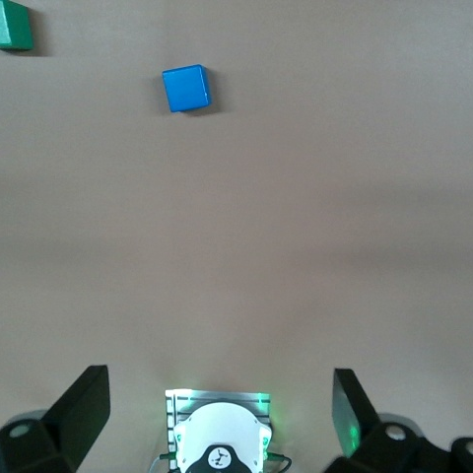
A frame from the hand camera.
how wide the blue block near (185, 83) is? In metres, please.
Answer: Roughly 0.052m.
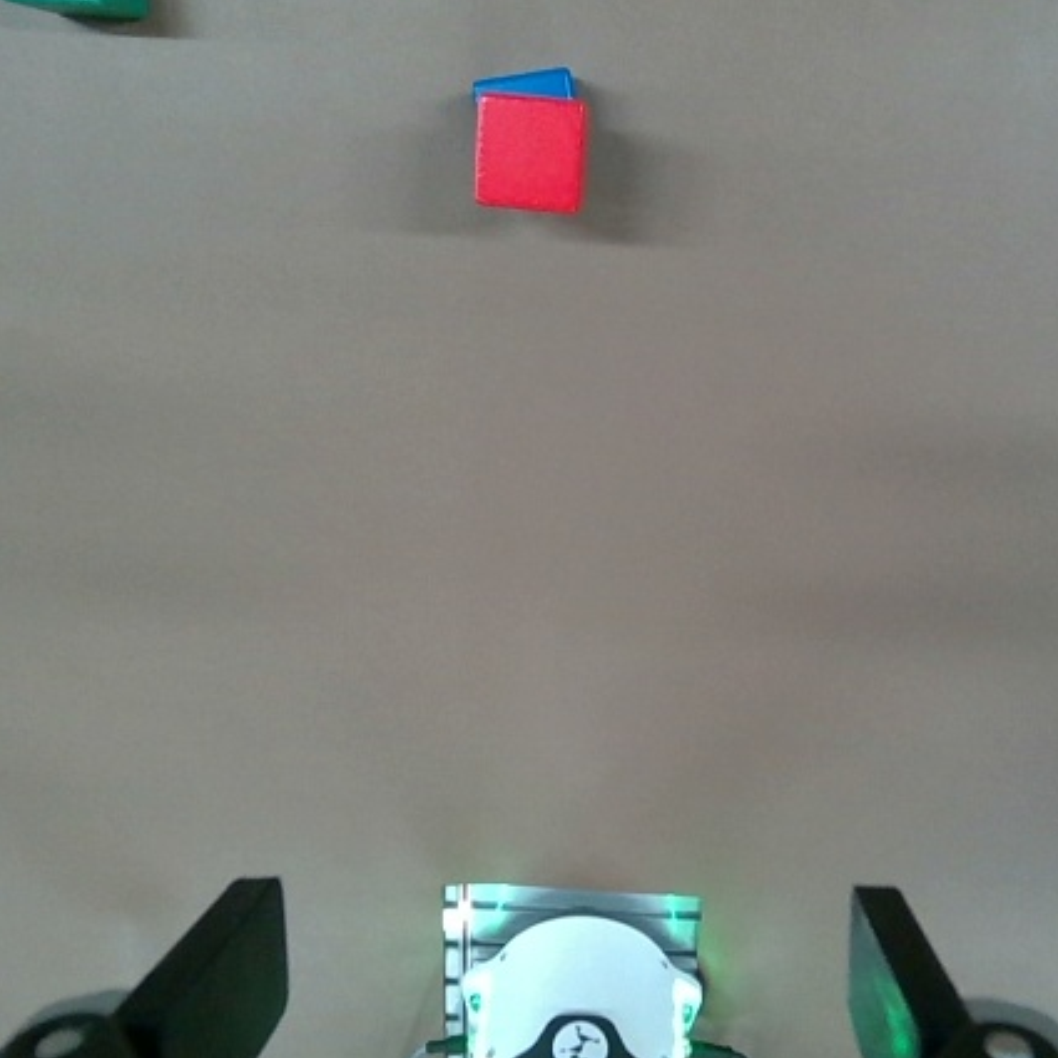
how wide the red block near (526, 138) is? In metres, please.
Answer: Roughly 0.050m.
